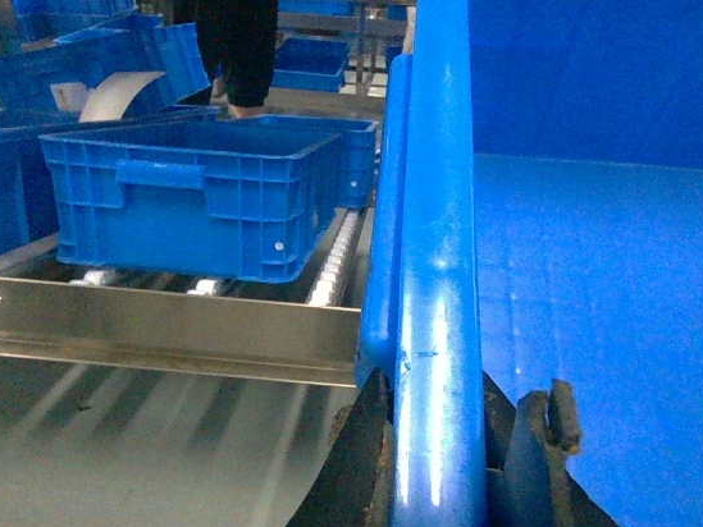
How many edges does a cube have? A cube has twelve edges.
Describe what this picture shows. A dark gripper is up close to a large, smooth blue object on the right, while blue plastic crates sit on a metal roller rack on the left.
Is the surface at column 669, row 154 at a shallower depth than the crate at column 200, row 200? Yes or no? yes
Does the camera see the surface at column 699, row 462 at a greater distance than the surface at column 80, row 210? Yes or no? no
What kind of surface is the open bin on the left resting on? It rests on a metal rack or shelf fitted with rollers.
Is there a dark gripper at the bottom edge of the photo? Yes, there is.
